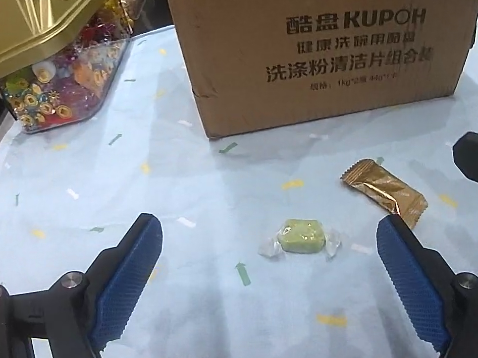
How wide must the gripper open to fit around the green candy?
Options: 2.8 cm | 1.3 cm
2.8 cm

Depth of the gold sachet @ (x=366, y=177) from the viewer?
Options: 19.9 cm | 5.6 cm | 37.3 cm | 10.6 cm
19.9 cm

